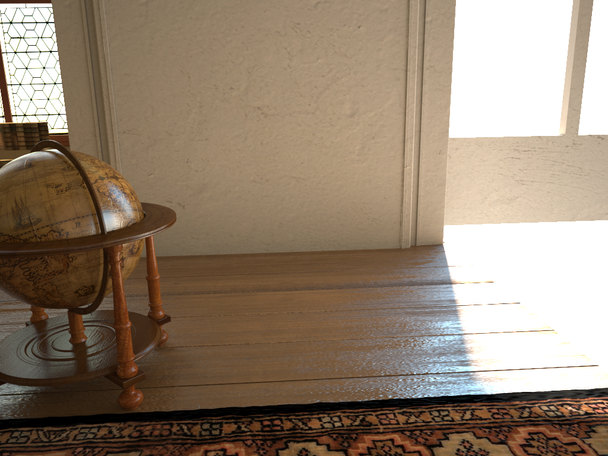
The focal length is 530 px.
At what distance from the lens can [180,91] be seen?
17.5 ft

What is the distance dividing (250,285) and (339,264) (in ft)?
3.42

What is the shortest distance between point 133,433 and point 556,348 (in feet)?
8.85

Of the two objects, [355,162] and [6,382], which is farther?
[355,162]

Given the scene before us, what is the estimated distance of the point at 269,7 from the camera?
5.20 meters

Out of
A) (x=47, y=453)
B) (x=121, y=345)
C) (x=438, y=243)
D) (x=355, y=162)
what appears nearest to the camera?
(x=47, y=453)

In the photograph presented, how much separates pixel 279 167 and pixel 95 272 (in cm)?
310

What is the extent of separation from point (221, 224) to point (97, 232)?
9.87 feet

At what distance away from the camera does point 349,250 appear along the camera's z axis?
586cm

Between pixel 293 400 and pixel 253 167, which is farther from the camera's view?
pixel 253 167

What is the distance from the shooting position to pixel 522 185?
22.6 ft

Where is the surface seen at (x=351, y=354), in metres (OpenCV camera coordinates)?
(0.31, 0.77, 3.49)

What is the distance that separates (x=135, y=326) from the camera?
11.1 feet

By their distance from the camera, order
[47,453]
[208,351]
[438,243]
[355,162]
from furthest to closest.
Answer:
[438,243] > [355,162] > [208,351] > [47,453]

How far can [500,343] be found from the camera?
3.60 meters

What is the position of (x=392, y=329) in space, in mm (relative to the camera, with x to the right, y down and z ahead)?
(648, 666, 3867)

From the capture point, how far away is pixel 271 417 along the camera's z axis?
109 inches

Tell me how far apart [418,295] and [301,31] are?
2863mm

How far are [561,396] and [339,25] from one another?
399 centimetres

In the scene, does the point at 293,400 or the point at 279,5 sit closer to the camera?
the point at 293,400

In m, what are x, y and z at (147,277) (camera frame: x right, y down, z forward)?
(-1.05, 0.26, 3.52)

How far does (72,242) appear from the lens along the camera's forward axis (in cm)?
256

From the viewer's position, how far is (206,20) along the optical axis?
5.19m
